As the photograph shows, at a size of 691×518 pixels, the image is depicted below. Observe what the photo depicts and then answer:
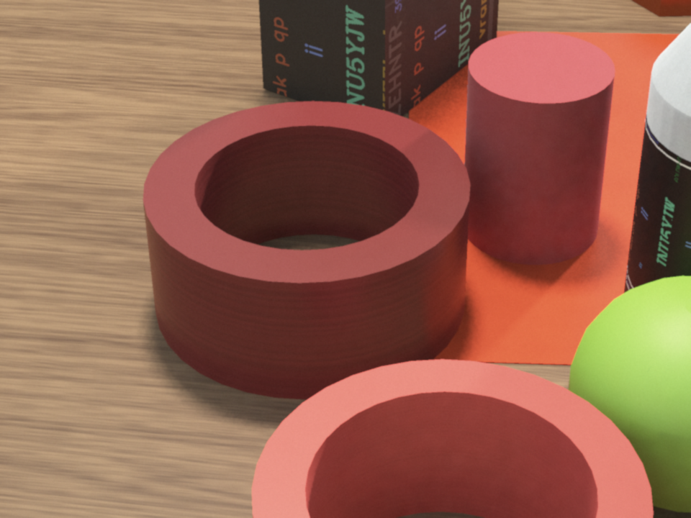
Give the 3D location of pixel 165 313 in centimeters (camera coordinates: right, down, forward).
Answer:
(-6.1, 1.8, 50.2)

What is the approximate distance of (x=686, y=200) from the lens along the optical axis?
447 mm

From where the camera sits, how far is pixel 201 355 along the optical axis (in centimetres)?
49.3

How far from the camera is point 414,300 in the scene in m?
0.479

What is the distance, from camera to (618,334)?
42.3 centimetres

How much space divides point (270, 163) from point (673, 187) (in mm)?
156

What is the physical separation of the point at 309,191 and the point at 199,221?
7.4cm

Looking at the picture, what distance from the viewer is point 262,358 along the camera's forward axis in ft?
1.573

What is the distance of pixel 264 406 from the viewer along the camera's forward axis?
486 mm

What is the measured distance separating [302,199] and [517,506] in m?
0.165

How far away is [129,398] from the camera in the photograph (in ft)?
1.607

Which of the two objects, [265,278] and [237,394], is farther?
[237,394]

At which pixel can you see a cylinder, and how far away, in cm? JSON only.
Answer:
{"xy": [536, 145], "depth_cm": 51.5}

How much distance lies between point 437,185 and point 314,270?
6.2cm

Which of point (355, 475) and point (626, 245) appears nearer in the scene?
point (355, 475)

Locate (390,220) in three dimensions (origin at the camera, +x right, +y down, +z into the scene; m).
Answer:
(0.016, -0.014, 0.542)

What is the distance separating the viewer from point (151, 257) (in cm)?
49.9

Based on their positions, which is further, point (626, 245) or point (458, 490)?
point (626, 245)
